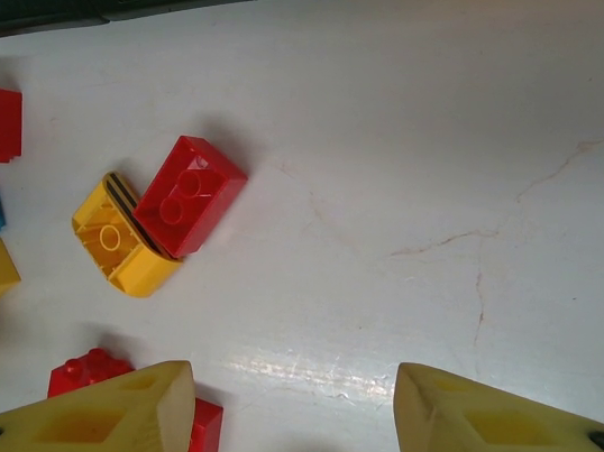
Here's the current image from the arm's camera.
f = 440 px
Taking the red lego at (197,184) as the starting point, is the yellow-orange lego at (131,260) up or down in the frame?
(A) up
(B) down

B

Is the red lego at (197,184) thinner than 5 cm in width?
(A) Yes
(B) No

A

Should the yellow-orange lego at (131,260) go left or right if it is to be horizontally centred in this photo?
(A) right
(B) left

A

